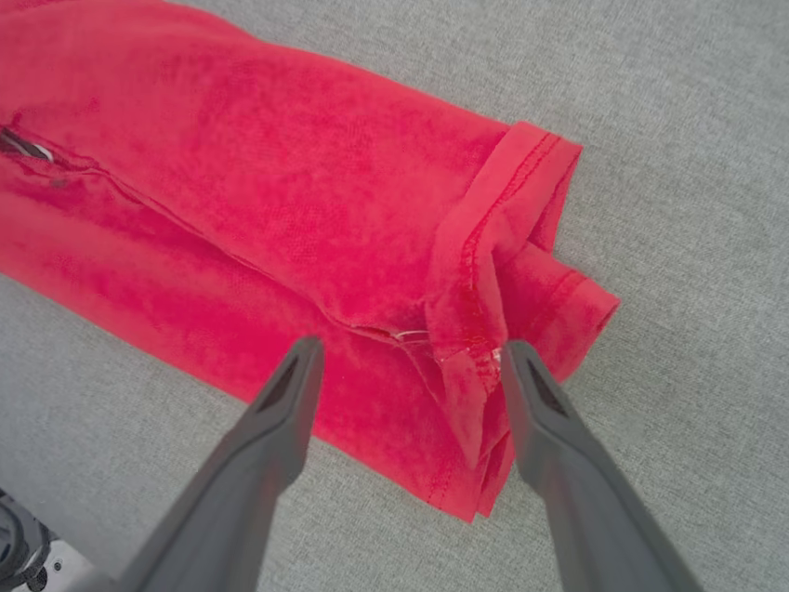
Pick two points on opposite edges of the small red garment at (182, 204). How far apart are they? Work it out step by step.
Real size ≈ 13.8 cm
Opposite edges: (114, 333), (269, 43)
Size in the image = sqrt((269 - 114)^2 + (333 - 43)^2) = 329 px
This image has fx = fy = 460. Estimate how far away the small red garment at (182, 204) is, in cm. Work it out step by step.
Distance from the camera = focal length * real size / size in the image = 460 * 13.8 / 329 = 19.3 cm
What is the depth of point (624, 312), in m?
0.173
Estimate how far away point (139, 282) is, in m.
0.191
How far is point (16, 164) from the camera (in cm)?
20.1
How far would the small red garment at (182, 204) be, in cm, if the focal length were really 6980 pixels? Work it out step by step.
Distance from the camera = focal length * real size / size in the image = 6980 * 13.8 / 329 = 292.8 cm
